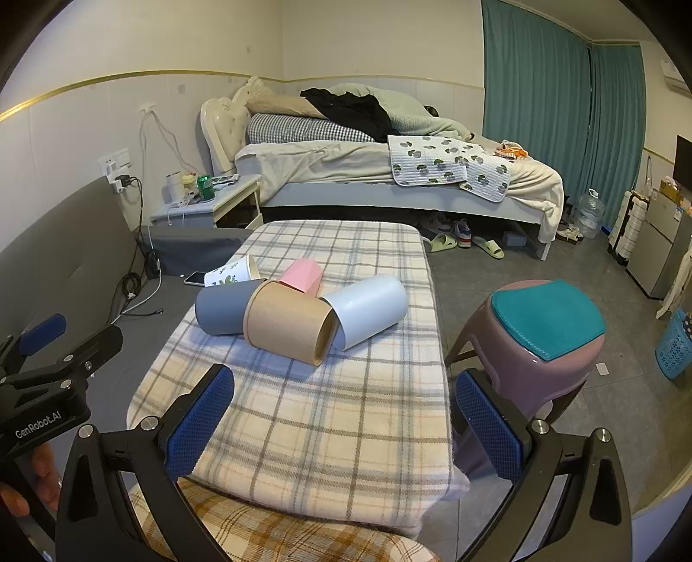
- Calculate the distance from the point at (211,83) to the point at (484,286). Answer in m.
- 1.99 m.
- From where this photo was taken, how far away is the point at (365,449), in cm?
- 23 cm.
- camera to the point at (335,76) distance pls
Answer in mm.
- 2061 mm.
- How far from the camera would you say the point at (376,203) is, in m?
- 1.37 m.
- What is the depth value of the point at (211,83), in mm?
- 1114 mm.
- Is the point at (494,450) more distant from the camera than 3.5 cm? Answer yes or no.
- Yes.
